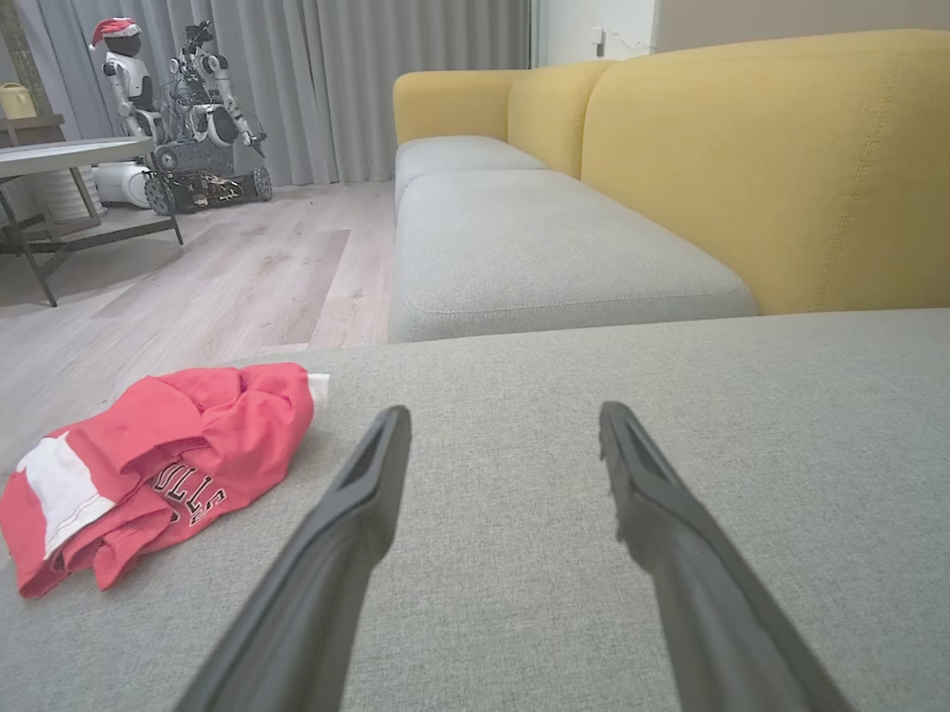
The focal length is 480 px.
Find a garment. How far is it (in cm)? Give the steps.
Pixel: (134, 476)
Opposite edges: (10, 551), (309, 374)
Span in pixels = √((309 − 10)² + (551 − 374)²) = 347 px
Actual span ≈ 20.7 cm
Distance from the camera = focal length × actual span / span in pixels = 480 × 20.7 / 347 = 28.6 cm
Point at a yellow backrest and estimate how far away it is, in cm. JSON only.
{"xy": [820, 151], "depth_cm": 65.4}
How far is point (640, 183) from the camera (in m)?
1.185
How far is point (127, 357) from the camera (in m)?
1.259
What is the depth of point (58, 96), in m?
2.917
